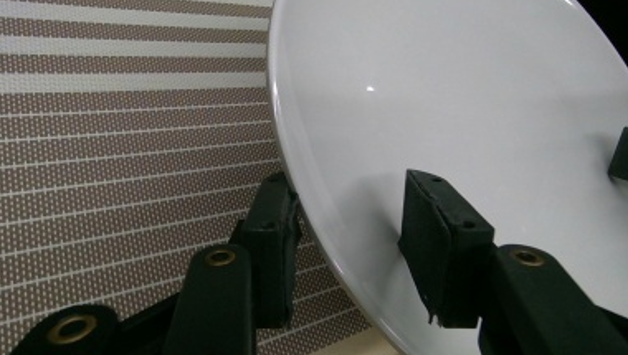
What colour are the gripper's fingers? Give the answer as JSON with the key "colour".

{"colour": "black"}

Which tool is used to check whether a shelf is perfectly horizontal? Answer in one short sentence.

A spirit level is used to check that a shelf is horizontal.

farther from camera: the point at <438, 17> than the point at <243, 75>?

No

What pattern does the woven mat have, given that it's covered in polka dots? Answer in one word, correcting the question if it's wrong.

Stripes

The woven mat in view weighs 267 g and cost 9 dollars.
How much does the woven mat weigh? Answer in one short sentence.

The woven mat weighs 267 g.

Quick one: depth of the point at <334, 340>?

17.8 cm

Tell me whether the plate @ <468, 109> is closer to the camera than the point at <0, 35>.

Yes

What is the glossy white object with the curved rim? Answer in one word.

Plate

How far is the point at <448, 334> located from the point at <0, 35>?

23.2 cm

